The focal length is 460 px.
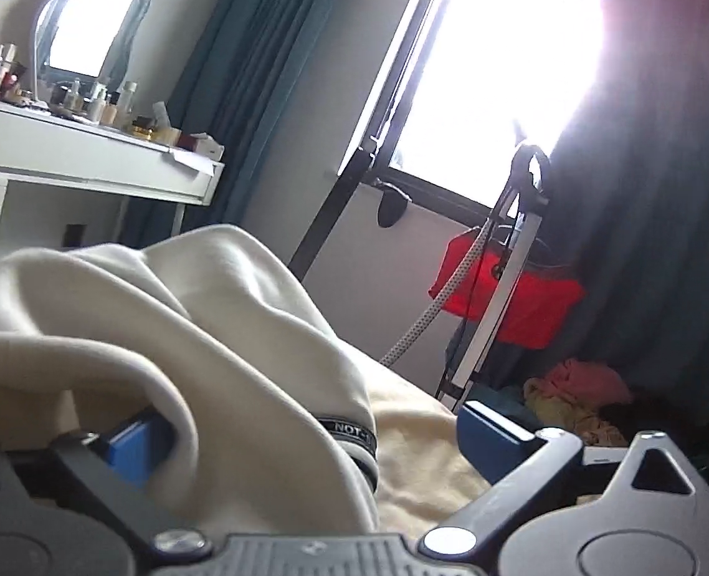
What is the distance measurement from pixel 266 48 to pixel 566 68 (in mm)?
1106

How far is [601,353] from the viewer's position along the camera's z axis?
4.340 feet

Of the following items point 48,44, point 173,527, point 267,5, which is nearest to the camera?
point 173,527

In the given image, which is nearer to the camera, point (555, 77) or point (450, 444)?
point (450, 444)

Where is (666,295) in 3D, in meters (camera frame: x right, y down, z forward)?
(1.009, 0.019, 1.250)

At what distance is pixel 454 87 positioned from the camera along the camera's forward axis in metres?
1.601

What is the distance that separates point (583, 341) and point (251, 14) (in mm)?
1685

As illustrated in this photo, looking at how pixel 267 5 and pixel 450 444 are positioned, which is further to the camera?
pixel 267 5

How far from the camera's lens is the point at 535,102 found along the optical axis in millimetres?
1487

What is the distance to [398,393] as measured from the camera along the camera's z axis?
410mm

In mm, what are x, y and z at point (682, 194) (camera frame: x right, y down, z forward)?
(1067, -303, 1208)

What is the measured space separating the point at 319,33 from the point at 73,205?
1107mm

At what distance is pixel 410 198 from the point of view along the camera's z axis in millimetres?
1595

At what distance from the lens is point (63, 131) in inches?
34.93

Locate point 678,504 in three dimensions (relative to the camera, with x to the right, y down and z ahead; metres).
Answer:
(0.054, 0.035, 0.057)

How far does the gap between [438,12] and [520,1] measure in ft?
1.097

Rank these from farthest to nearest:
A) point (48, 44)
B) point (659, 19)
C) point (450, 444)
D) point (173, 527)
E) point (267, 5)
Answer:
point (267, 5), point (659, 19), point (48, 44), point (450, 444), point (173, 527)

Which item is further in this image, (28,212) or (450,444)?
(28,212)

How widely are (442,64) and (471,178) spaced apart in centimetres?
46.0

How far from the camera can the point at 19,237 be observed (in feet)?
4.105

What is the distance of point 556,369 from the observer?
119.4 centimetres

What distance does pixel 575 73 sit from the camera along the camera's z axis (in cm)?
132.6

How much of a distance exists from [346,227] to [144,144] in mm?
739
